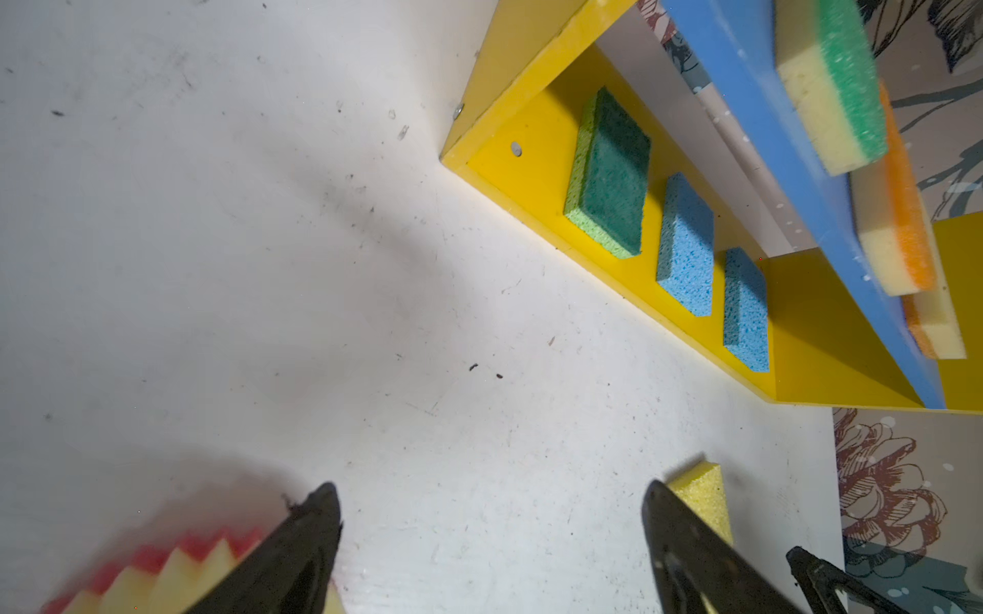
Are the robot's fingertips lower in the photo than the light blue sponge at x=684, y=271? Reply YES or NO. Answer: YES.
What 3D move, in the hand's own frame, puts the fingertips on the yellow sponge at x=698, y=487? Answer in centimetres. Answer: 18.3 centimetres to the right, 18.1 centimetres down and 13.5 centimetres forward.
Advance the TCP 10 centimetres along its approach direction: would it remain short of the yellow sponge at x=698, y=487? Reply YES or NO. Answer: YES.
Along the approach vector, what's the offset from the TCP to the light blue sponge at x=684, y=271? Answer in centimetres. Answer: About 23.4 centimetres.
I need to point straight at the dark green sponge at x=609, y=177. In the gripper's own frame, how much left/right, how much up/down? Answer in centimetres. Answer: 9.5 centimetres to the right and 4.7 centimetres up.
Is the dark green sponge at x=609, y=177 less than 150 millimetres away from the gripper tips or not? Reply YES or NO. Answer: NO.
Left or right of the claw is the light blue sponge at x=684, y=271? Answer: Right.
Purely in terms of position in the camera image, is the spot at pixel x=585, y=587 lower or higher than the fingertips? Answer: Lower.
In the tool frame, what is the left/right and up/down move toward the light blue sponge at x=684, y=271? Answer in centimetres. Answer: 18.5 centimetres to the right and 3.5 centimetres down.
